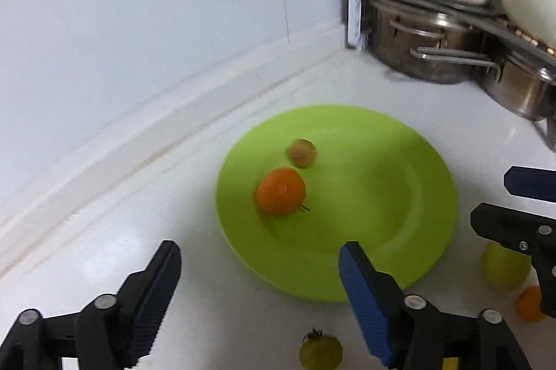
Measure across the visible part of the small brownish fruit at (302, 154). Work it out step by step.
Physical span ≈ 2.9 cm
Edges: (291, 143), (313, 164)
Apparent span = √((313 − 291)² + (164 − 143)²) = 30 px
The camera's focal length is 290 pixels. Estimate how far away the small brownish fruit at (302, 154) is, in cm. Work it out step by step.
Depth = focal length × physical span / apparent span = 290 × 2.9 / 30 = 28.0 cm
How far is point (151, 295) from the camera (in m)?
0.080
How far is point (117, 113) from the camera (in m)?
0.273
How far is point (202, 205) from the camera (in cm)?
26.7
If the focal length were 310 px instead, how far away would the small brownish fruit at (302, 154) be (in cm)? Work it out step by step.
Depth = focal length × physical span / apparent span = 310 × 2.9 / 30 = 30.0 cm
